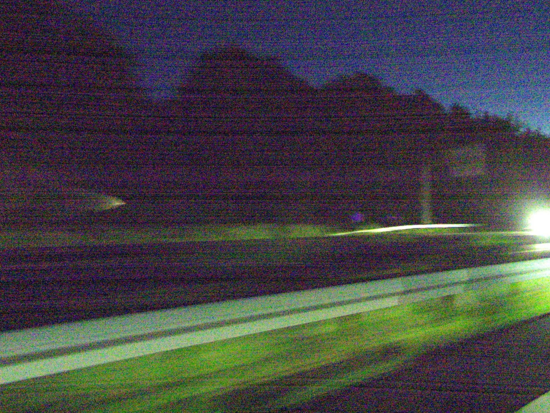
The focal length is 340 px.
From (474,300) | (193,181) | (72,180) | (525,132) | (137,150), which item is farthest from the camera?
(525,132)

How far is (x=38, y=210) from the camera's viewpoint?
20.8m

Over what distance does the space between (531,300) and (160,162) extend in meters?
23.7

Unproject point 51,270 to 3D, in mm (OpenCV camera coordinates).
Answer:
(-2947, 806, 4314)

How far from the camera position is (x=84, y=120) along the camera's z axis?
73.5 feet

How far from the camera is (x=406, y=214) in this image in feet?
133

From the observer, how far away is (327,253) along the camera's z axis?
564cm

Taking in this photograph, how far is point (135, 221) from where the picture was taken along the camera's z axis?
23.5 meters

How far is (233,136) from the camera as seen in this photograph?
93.8 feet

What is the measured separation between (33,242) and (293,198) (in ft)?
71.1

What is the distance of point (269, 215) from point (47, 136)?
718 inches

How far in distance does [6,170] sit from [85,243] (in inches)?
297

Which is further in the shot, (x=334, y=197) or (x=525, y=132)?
(x=525, y=132)

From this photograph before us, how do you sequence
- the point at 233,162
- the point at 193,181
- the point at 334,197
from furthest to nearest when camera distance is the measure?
1. the point at 334,197
2. the point at 233,162
3. the point at 193,181

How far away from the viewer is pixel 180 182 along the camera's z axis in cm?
2723

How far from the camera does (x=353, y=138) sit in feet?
122

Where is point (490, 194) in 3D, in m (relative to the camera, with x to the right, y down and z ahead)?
(32.32, -1.68, 52.53)

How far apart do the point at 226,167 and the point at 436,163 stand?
963 inches

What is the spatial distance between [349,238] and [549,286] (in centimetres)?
1693

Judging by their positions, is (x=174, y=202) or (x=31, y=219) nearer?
(x=31, y=219)

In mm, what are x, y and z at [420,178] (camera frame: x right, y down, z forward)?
(18338, -3341, 43704)

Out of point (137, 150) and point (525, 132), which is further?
point (525, 132)

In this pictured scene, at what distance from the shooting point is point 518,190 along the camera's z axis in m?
55.0
